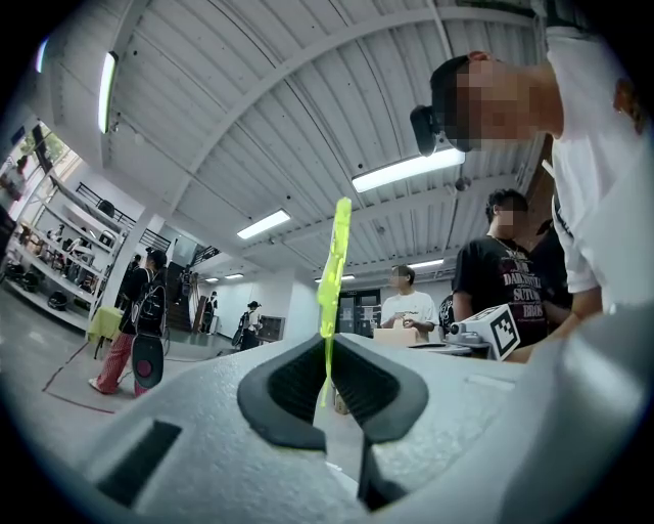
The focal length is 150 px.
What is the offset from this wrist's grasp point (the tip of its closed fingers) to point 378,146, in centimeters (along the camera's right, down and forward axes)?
(59.6, -137.7, 140.6)

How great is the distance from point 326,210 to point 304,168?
2.751 feet

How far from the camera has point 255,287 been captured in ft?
15.760

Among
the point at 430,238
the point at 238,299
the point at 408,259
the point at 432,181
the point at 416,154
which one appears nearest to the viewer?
the point at 416,154

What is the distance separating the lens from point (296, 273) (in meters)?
4.522

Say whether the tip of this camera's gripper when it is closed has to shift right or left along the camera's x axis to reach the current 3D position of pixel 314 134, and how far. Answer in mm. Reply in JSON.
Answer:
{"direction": "left", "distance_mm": 148}

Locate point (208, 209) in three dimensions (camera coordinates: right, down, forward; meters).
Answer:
(-2.352, -1.019, 2.567)

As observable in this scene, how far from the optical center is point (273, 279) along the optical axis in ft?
15.215

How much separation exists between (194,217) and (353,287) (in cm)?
478.9

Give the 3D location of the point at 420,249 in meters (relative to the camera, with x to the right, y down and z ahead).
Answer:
(2.297, -0.271, 3.446)

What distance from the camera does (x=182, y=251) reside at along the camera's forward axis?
597.0cm

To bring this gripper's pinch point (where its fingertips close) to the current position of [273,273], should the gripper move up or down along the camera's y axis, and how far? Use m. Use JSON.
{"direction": "down", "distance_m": 0.377}

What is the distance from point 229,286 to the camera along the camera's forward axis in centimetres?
538.7

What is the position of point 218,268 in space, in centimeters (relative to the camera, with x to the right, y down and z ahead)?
(-406.3, 31.5, 508.7)

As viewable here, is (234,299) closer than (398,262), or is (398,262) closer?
(398,262)

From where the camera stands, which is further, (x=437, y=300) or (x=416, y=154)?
(x=437, y=300)

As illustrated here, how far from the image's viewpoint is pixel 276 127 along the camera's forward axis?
135.5 centimetres

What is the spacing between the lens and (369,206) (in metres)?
2.411

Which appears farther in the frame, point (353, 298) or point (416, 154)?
point (353, 298)

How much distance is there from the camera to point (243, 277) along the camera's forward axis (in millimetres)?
5232

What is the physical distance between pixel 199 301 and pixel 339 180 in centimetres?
592.7

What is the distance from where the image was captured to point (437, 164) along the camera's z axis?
1.194 m

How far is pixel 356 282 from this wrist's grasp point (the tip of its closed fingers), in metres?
5.035

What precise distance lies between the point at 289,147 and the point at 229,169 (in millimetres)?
980

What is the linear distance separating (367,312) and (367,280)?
1.010m

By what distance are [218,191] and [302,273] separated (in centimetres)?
319.5

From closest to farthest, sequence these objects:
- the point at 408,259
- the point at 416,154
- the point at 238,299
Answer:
the point at 416,154
the point at 408,259
the point at 238,299
